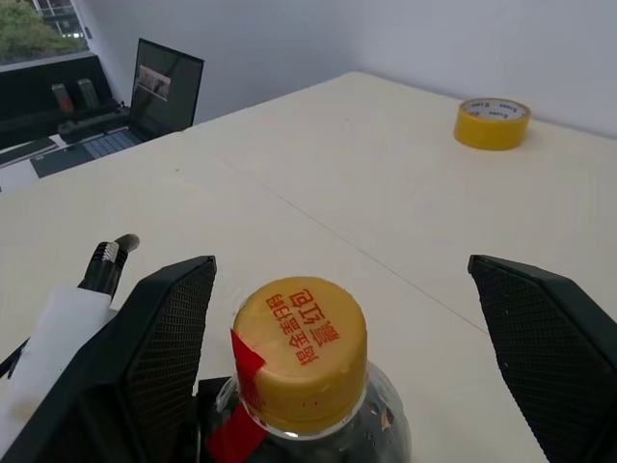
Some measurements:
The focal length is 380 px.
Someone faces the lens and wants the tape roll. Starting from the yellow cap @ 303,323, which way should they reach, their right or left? left
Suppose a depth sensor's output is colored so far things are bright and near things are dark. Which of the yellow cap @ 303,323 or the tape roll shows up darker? the yellow cap
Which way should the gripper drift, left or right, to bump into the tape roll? right
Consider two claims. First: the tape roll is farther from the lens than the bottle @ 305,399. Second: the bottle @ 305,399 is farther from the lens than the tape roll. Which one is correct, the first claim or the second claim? the first claim
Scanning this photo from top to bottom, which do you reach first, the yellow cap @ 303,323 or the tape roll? the tape roll
